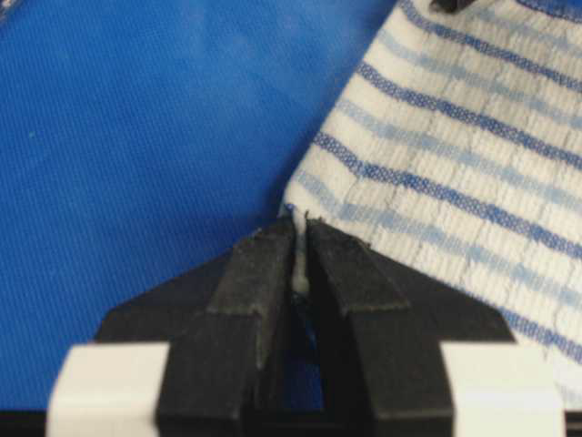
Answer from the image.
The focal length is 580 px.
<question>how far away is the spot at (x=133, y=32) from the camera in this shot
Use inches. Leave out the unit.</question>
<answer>7.0</answer>
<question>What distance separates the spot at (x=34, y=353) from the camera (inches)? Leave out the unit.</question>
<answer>5.7</answer>
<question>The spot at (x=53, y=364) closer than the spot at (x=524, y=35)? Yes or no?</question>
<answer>Yes.</answer>
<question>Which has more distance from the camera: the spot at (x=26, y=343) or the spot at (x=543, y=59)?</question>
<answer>spot at (x=543, y=59)</answer>
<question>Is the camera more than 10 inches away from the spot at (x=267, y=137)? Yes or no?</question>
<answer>No.</answer>
